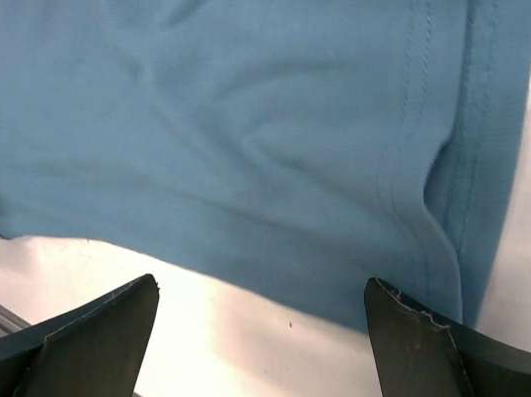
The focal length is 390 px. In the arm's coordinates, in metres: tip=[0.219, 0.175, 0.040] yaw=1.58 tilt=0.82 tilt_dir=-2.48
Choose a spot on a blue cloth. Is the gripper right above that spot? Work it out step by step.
Blue cloth: pixel (290, 149)
Spot straight below the gripper: (295, 269)
Gap right in the image ≈ -0.003 m
Gap up in the image ≈ 0.051 m
Image right, in the arm's axes = (cos(yaw), sin(yaw)) = (cos(1.58), sin(1.58)) = (-0.009, 1.000)
Image up, in the arm's axes = (-sin(yaw), cos(yaw)) = (-1.000, -0.009)
Move = gap right × image right + gap up × image up = -0.003 × (-0.009, 1.000) + 0.051 × (-1.000, -0.009) = (-0.051, -0.003) m
New position = tip + move = (0.219, 0.175) + (-0.051, -0.003) = (0.168, 0.172) m
Distance to move = √((-0.051)² + (-0.003)²) = 0.051 m
Lined up (within 0.02 m)? 0.051 ≥ 0.02, so no
